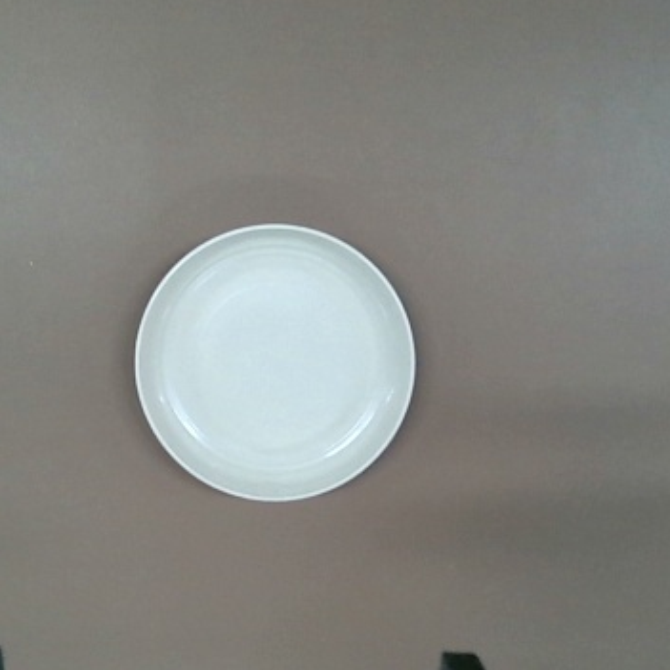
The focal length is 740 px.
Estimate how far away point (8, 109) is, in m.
0.52
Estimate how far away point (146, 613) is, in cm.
58.8
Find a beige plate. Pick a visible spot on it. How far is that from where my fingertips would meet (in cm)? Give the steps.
Where the fingertips would meet: at (229, 668), depth ≈ 16.4 cm
Beige plate: at (273, 361), depth ≈ 54.4 cm
Ahead = object depth - fingertip depth = 54.4 - 16.4 = 38.0 cm
Right of the fingertips ≈ 0.8 cm
Down from the fingertips ≈ -8.8 cm
Total distance = √(ahead² + right² + down²) = √(38.0² + 0.8² + (-8.8)²) = 39.0 cm
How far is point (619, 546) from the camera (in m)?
0.57
